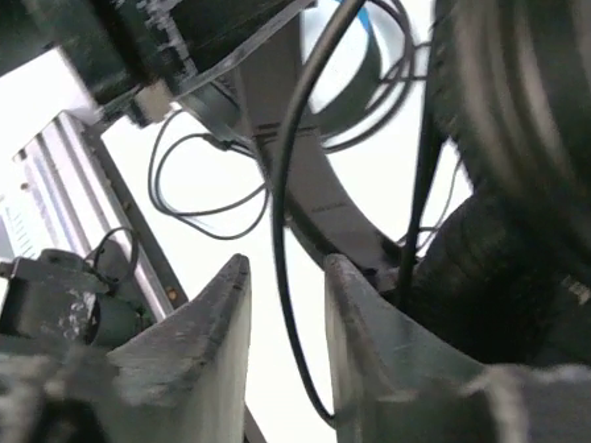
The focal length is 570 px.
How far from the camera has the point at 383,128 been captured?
19.13 inches

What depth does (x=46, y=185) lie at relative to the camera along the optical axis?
646 millimetres

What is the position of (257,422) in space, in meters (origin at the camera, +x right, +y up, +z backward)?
(-0.030, -0.157, -0.449)

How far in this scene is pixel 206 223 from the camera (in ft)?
1.750

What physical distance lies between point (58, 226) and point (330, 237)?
519 mm

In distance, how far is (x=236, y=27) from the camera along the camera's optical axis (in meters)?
0.157

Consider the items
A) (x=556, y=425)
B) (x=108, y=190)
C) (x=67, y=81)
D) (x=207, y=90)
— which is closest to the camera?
(x=556, y=425)

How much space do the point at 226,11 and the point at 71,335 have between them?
0.321 metres

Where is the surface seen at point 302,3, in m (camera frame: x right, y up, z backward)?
(0.002, 0.064, -0.164)

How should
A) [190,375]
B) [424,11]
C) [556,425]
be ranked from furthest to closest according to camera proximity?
1. [424,11]
2. [190,375]
3. [556,425]

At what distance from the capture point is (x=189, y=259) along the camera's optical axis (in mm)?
529

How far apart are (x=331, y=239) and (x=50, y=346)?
30.2 cm

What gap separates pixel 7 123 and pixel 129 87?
622 millimetres

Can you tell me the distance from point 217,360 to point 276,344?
38.4cm

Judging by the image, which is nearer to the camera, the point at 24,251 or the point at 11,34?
the point at 11,34

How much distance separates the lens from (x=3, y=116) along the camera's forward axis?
654 mm

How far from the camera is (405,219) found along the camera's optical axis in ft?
1.481

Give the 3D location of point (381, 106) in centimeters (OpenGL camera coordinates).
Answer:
(7.5, 10.1, -49.2)

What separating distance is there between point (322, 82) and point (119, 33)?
41.4cm

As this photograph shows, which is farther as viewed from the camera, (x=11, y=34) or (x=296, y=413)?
(x=296, y=413)

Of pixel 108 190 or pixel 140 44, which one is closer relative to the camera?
pixel 140 44

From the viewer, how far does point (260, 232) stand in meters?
0.504

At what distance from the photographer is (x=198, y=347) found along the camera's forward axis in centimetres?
8.7
